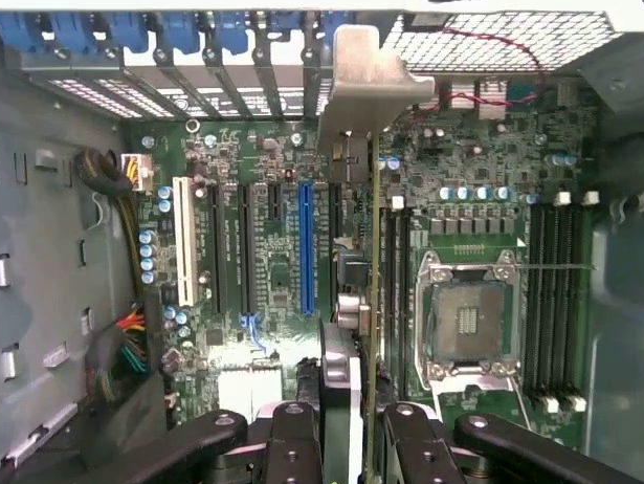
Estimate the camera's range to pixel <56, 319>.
Somewhere near 200 millimetres.
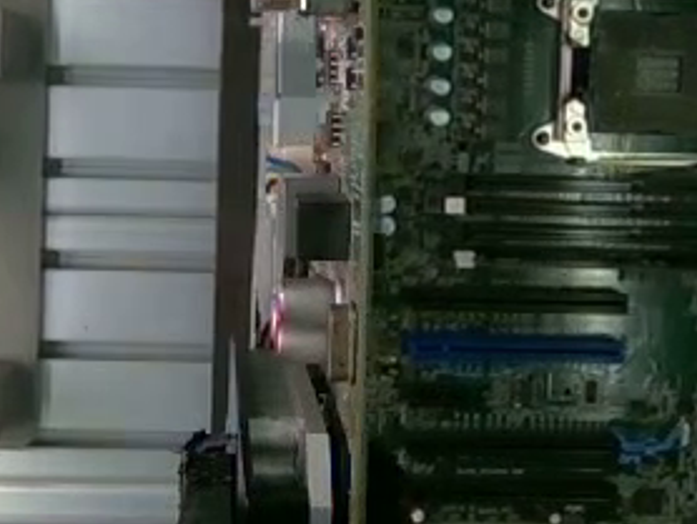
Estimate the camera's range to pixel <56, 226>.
Somewhere near 419 millimetres.
